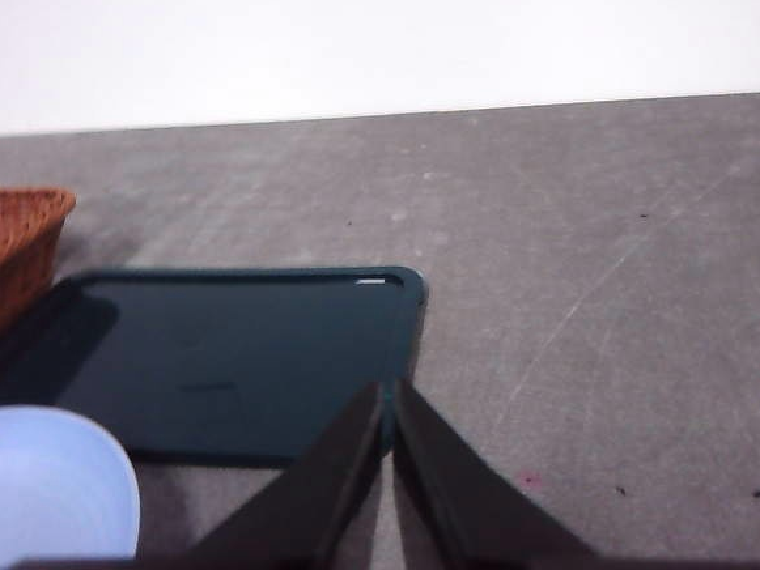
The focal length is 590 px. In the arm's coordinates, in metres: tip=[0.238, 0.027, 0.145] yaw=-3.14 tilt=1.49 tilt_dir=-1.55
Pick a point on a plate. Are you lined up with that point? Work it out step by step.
Plate: at (34, 492)
Going straight down, the gripper lands: below the picture
Error right in the picture: about -0.186 m
Error up in the picture: about 0.104 m
Picture right, in the arm's axes = (cos(yaw), sin(yaw)) = (cos(-3.14), sin(-3.14)) = (-1.000, -0.002)
Picture up, in the arm's axes = (-sin(yaw), cos(yaw)) = (0.002, -1.000)
Move = error right * picture right + error up * picture up = -0.186 * (-1.000, -0.002) + 0.104 * (0.002, -1.000) = (0.186, -0.104) m
Target = tip + move = (0.238, 0.027) + (0.186, -0.104) = (0.424, -0.077) m
Length of the move = sqrt(0.186^2 + (-0.104)^2) = 0.213 m
Lined up (within 0.02 m)? 0.213 >= 0.02, so no
